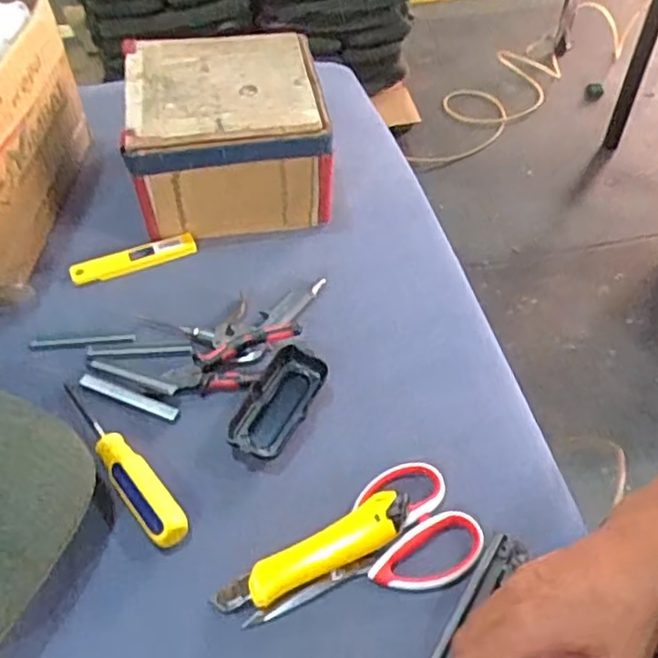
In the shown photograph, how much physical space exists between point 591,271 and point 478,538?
4.615 ft

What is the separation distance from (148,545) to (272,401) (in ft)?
0.525

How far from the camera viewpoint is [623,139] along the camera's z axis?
84.25 inches

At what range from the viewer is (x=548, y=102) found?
229.9 cm

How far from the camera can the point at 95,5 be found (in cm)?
171.5

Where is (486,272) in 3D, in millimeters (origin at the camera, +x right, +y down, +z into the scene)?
(417, -151, 1772)

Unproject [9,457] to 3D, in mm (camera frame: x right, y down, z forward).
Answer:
(-238, 96, 497)

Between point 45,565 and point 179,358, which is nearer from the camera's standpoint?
point 45,565

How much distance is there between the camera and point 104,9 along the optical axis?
5.688 ft

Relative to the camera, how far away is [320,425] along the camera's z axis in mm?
603

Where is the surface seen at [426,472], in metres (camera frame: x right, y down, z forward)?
(0.082, 0.122, 0.567)

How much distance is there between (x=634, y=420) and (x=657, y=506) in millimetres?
1177

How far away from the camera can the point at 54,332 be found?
2.181 feet

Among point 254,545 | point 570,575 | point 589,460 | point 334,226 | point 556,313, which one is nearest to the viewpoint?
point 570,575

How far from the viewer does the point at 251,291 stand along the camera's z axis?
70.4 centimetres

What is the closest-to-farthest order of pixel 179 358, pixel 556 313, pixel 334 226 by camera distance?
1. pixel 179 358
2. pixel 334 226
3. pixel 556 313

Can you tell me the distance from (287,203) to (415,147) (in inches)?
57.31

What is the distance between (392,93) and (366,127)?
4.314ft

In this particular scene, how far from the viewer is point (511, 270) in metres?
1.770

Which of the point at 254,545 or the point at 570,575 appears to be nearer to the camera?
the point at 570,575

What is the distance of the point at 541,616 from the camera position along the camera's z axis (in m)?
0.366

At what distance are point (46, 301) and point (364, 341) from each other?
1.071 ft

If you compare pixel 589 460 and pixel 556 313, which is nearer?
pixel 589 460
